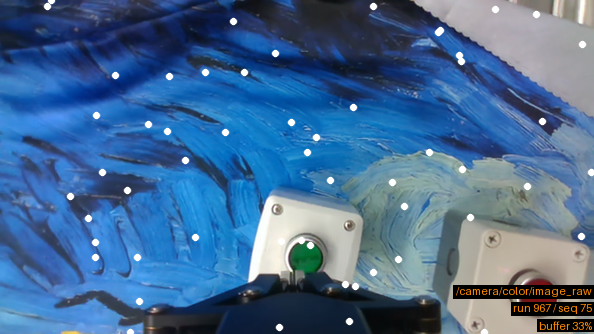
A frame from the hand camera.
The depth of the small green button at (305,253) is 29 centimeters.
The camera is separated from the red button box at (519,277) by 28 centimeters.
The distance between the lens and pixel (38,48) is 36 centimeters.
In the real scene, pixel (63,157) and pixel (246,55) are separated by 18 centimeters, point to point.
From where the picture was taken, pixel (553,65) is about 35 centimeters away.
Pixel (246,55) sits 36 centimeters from the camera.
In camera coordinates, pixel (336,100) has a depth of 36 centimeters.
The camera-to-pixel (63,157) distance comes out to 37 centimeters.
